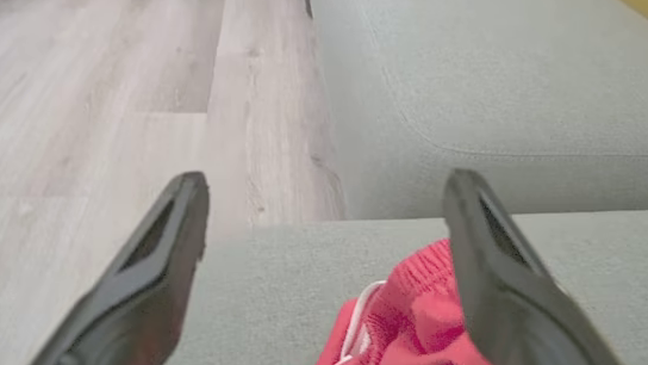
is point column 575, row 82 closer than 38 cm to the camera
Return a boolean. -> false
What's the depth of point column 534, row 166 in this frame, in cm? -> about 69.2 cm
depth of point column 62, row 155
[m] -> about 1.194 m
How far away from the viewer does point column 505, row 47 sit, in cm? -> about 88.7 cm
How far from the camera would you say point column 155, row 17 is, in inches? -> about 69.3 in
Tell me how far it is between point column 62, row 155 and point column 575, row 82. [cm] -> about 95.4 cm
